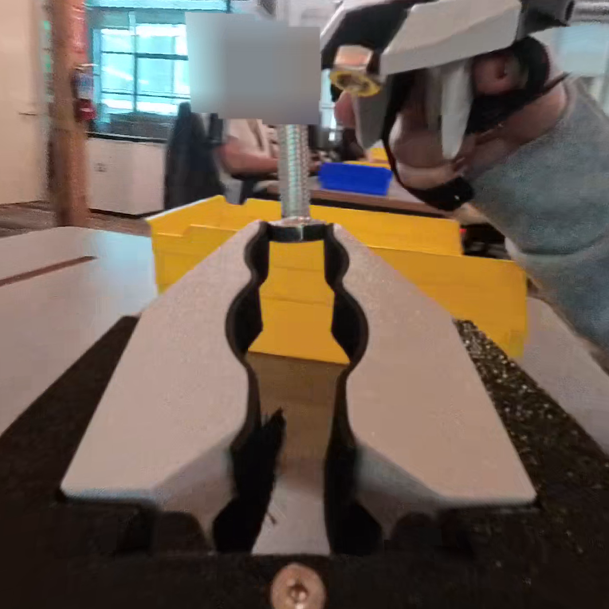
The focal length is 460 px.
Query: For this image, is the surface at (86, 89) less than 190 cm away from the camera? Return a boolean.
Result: false
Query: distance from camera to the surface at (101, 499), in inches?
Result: 2.5
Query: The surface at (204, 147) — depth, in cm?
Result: 211.4
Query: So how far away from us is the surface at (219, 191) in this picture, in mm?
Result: 2142
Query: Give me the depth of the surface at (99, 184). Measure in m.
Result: 4.418
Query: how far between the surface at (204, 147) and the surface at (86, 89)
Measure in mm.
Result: 1779
